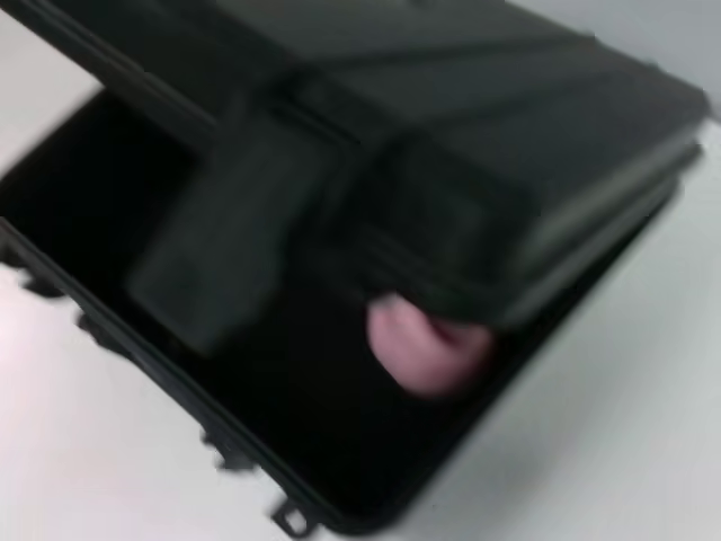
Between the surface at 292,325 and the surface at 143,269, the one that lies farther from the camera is the surface at 292,325.
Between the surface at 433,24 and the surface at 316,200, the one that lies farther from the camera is the surface at 433,24.
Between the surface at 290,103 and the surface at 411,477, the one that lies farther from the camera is the surface at 411,477.
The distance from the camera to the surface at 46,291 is 318 millimetres.
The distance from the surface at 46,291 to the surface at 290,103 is 223 millimetres.
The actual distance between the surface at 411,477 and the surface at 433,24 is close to 151 millimetres.
